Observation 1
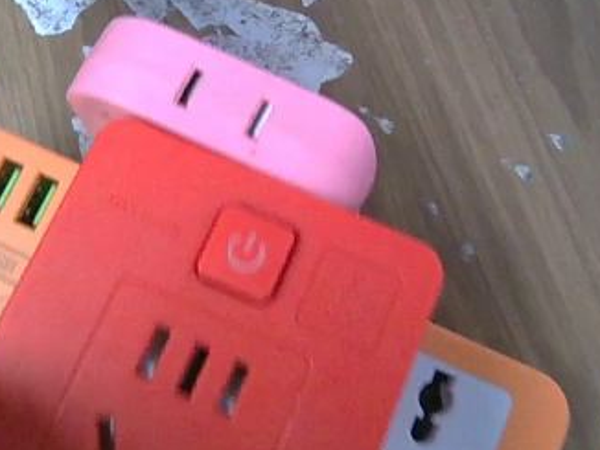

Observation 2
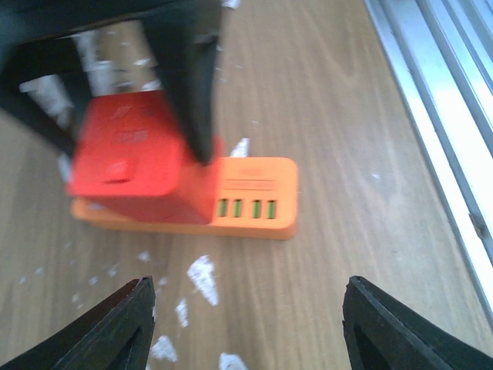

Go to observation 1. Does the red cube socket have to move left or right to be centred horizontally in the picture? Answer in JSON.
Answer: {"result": "right"}
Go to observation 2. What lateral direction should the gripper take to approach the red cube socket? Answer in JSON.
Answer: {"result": "left"}
